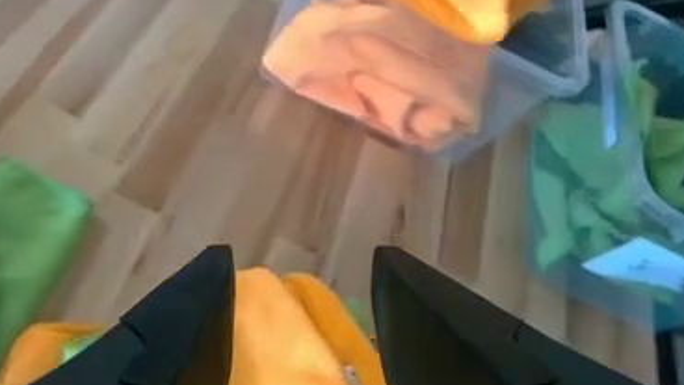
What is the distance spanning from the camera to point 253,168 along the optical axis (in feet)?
1.633

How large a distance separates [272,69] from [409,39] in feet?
0.452

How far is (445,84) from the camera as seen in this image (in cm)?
51.1

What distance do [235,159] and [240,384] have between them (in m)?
0.201

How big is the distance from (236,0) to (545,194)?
1.151 ft

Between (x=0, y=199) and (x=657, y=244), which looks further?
(x=657, y=244)

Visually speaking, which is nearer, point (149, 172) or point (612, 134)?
point (149, 172)

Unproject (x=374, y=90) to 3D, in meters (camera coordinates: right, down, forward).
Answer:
(0.027, -0.091, 0.545)

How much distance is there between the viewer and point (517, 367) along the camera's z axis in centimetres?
6.8

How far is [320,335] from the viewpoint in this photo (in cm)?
37.9

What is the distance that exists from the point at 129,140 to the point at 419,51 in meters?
0.239

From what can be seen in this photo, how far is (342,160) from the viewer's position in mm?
544

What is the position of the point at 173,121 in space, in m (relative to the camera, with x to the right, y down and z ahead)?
(-0.140, -0.059, 0.485)

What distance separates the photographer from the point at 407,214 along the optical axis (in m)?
0.544

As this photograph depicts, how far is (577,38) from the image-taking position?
0.517m

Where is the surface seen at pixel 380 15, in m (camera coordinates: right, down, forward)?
(0.028, -0.135, 0.466)

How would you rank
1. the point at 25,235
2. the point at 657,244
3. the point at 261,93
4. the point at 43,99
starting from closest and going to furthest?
the point at 25,235, the point at 43,99, the point at 657,244, the point at 261,93

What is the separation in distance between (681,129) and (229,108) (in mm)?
399

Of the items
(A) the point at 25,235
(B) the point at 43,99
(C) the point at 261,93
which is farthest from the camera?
(C) the point at 261,93

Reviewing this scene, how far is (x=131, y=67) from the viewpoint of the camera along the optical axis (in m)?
0.493

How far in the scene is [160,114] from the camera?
0.483 metres

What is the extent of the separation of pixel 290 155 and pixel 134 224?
6.07 inches

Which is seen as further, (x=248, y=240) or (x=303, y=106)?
(x=303, y=106)
